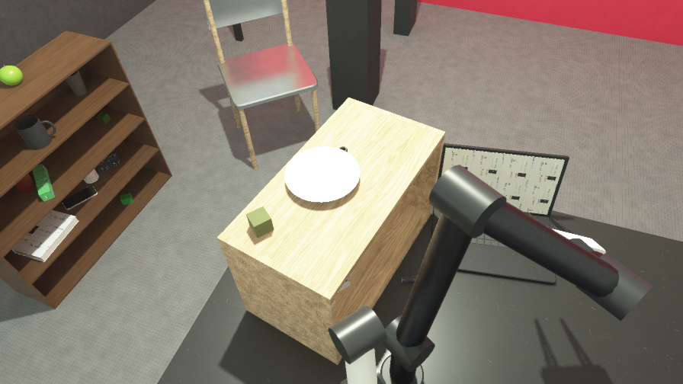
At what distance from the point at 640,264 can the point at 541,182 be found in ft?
1.091

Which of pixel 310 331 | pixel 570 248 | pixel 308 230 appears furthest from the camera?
pixel 310 331

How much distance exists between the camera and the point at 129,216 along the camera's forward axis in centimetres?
244.9

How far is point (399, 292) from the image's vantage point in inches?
48.80

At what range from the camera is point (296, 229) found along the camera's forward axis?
985 mm

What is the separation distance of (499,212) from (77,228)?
204.6cm

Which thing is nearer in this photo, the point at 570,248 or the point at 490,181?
the point at 570,248

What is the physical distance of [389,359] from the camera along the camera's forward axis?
1091 mm

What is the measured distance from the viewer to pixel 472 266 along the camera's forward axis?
49.91 inches

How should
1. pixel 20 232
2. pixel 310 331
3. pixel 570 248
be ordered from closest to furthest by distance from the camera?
1. pixel 570 248
2. pixel 310 331
3. pixel 20 232

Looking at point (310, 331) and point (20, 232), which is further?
point (20, 232)

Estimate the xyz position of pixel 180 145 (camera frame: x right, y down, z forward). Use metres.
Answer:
(-0.947, -0.275, 2.799)

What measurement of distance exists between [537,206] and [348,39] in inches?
61.16

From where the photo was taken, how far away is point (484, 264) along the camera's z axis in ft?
4.165

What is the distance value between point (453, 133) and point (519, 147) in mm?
374

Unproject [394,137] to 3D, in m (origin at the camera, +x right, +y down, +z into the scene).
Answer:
(0.128, -0.132, 1.154)

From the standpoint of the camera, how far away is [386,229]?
1.352 m

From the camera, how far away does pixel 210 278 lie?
2202 mm

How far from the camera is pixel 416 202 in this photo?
1.381 meters

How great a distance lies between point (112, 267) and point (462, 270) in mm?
1731

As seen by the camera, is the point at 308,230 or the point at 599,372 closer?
the point at 308,230

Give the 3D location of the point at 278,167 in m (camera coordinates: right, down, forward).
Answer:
(-0.350, -0.138, 2.651)

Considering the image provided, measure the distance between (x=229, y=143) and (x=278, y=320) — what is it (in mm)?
1829
